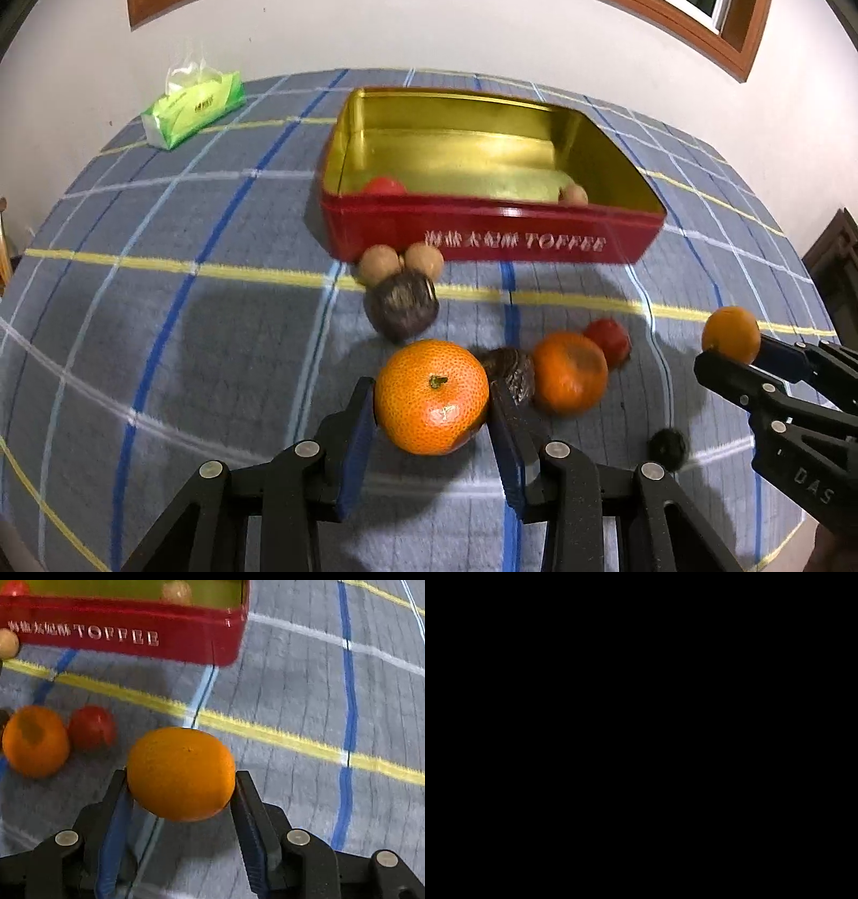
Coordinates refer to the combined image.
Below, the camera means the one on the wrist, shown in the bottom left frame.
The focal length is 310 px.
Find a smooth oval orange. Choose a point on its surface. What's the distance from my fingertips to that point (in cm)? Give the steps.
Where the fingertips would meet: pixel (183, 785), depth ≈ 12.9 cm
Smooth oval orange: pixel (181, 773), depth ≈ 10.2 cm
Ahead = object depth - fingertip depth = 10.2 - 12.9 = -2.7 cm
Right of the fingertips ≈ -0.1 cm
Down from the fingertips ≈ -1.2 cm
Total distance = √(ahead² + right² + down²) = √((-2.7)² + (-0.1)² + (-1.2)²) = 3.0 cm
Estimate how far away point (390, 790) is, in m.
0.17
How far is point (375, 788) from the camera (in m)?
0.17
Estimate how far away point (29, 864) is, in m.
0.06
